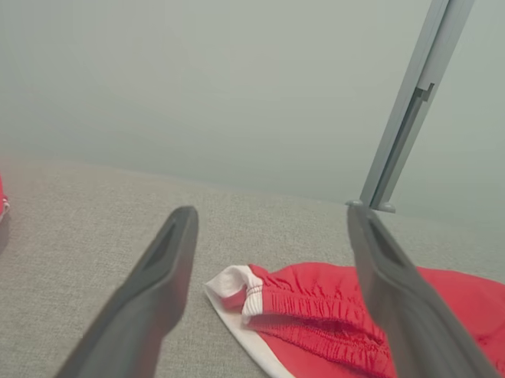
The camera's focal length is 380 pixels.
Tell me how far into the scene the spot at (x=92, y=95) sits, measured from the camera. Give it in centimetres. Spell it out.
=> sixty-six centimetres
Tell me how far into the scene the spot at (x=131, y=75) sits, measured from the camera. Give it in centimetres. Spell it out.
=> sixty-five centimetres
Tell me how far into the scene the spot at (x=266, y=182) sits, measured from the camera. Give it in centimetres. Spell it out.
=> seventy-five centimetres
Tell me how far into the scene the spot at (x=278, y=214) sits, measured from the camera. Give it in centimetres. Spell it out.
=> forty-one centimetres
